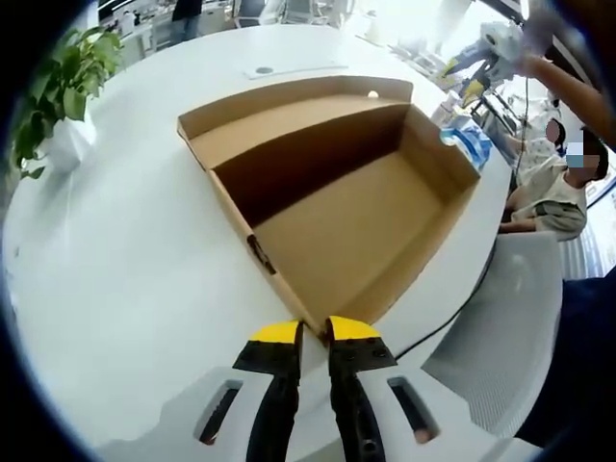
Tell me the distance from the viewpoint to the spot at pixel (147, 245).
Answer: 17.6 cm.
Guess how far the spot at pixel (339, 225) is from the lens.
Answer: 23.2 cm.
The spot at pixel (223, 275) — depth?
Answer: 18.8 cm.
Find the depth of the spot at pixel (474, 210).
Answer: 31.4 cm.
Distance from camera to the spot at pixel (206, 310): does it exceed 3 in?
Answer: Yes.
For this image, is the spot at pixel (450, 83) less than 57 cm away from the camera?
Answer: No.
